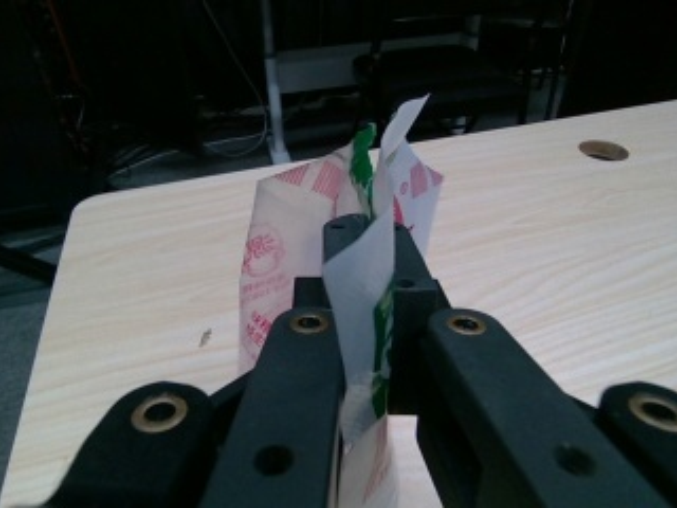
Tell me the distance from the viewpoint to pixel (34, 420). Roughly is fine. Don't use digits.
Twenty-six centimetres.
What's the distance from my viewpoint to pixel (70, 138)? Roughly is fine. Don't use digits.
One hundred fifty centimetres.
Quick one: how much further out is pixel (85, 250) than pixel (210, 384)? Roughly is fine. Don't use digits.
Ten centimetres.
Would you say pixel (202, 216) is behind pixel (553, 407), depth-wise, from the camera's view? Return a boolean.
True
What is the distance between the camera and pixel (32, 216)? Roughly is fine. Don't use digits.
One hundred thirty-four centimetres.
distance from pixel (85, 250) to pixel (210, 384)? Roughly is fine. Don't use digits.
Nineteen centimetres.
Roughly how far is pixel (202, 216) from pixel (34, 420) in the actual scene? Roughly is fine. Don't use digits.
Twenty-one centimetres.
